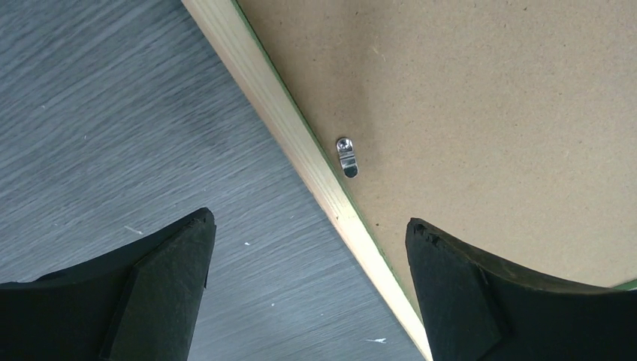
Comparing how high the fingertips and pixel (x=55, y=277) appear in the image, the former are higher.
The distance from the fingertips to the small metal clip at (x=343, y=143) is 0.04m.
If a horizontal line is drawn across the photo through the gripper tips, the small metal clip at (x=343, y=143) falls above it.
